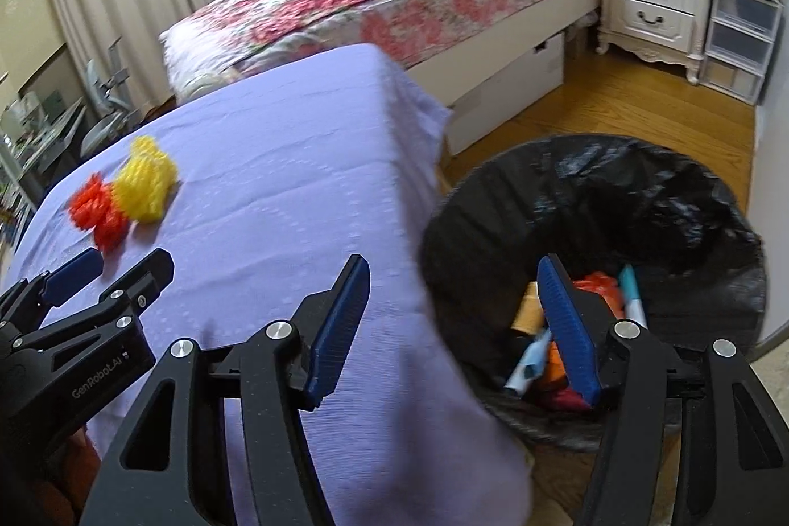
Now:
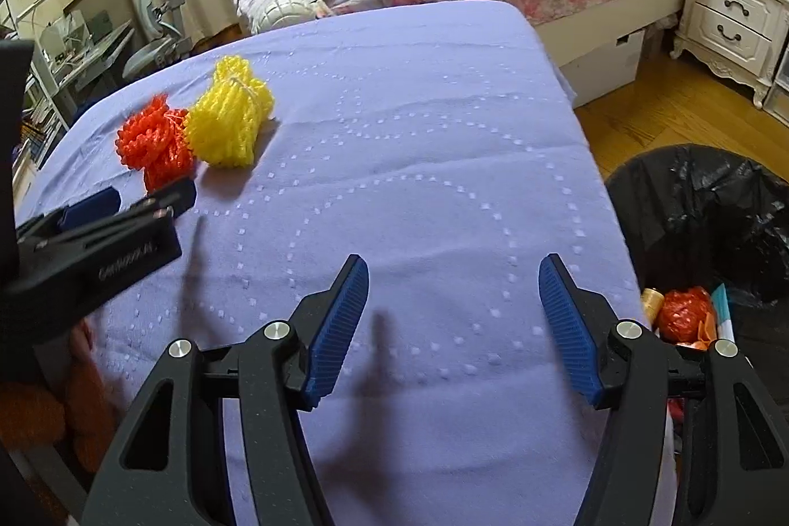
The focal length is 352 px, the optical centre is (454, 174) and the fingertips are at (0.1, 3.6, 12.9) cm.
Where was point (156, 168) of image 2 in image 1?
[98, 228]
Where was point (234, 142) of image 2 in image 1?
[147, 202]
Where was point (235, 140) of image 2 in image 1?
[147, 201]
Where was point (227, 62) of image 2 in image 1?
[139, 141]
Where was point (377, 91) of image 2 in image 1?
[245, 147]
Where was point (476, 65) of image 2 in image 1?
[317, 111]
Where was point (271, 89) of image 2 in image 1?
[174, 157]
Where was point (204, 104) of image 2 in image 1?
[122, 176]
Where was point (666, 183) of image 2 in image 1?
[527, 178]
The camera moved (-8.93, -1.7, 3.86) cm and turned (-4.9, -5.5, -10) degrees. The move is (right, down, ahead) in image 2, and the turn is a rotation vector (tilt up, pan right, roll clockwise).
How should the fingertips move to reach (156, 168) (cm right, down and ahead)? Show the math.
In image 1: (98, 228)
Lens distortion: significant, but it mostly cancels in the depth
With the camera's turn undone = (98, 228) rotated by (4.9, 5.5, 10) degrees = (160, 140)
Parallax in y = 140 - 168 = -28 px
Pixels from centre = 140 - 174 = -34 px
Depth = (focal length * move down - pixels from centre * move ahead) / parallax = (352 * (-1.7) - (-34) * 3.86) / (-28) = (-598.4 - (-131.24)) / (-28) = -467.16 / (-28) = 16.7 cm
Right of the camera: about -19.4 cm
Down from the camera: about -0.4 cm
From the fingertips = (right, down, depth) - fingertips = (-19.4, -0.4, 16.7) - (0.1, 3.6, 12.9) = (-19.5, -4.0, 3.8) cm
Between the fingers? no
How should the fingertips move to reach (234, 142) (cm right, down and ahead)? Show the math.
In image 1: (147, 202)
Lens distortion: too large to triangulate
Depth: about 17.6 cm
Right of the camera: about -12.9 cm
Down from the camera: about -1.9 cm
From the fingertips = (right, down, depth) - fingertips = (-12.9, -1.9, 17.6) - (0.1, 3.6, 12.9) = (-13.0, -5.5, 4.7) cm
Between the fingers? no
